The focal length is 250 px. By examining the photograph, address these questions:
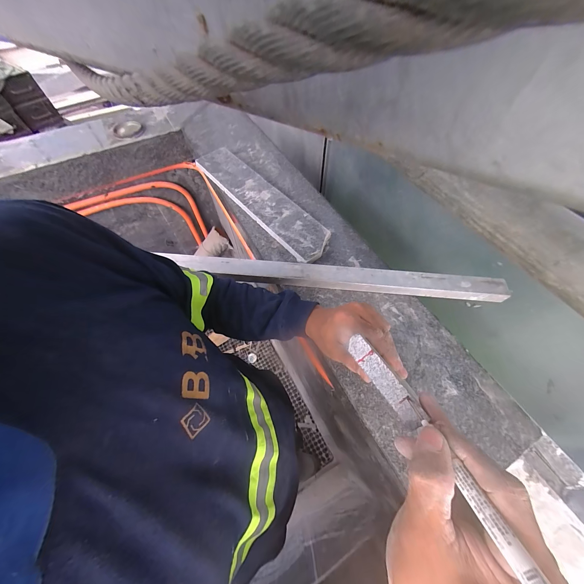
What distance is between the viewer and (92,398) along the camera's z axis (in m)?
0.153

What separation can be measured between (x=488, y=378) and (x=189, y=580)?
445 millimetres

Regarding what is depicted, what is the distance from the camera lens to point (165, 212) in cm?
104.5

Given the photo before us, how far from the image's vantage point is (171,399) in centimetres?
19.9

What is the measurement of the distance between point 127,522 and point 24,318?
0.447 ft

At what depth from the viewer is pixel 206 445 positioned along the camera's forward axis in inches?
8.40

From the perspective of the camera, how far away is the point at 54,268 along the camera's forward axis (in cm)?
17.9

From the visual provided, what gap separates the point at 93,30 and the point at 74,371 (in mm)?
170

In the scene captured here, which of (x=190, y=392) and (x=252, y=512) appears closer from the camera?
(x=190, y=392)

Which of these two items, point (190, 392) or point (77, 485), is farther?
point (190, 392)

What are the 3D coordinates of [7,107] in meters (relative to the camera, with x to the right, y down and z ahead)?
(-1.701, -1.099, 1.465)

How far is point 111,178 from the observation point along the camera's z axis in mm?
806

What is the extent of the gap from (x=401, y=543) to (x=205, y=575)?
0.467 feet

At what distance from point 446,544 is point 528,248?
201 mm

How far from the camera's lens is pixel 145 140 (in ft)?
2.519

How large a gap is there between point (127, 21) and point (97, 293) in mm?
180

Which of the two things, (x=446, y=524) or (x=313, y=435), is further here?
(x=313, y=435)

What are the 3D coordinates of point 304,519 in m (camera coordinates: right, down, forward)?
(0.045, 0.818, 0.883)

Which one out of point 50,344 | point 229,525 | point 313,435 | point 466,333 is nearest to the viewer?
point 50,344

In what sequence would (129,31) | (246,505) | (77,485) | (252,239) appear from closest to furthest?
(129,31), (77,485), (246,505), (252,239)

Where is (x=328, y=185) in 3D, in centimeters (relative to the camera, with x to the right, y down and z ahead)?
(14.2, -42.1, 96.5)

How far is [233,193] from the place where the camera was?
606mm

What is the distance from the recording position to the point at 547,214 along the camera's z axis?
180 millimetres
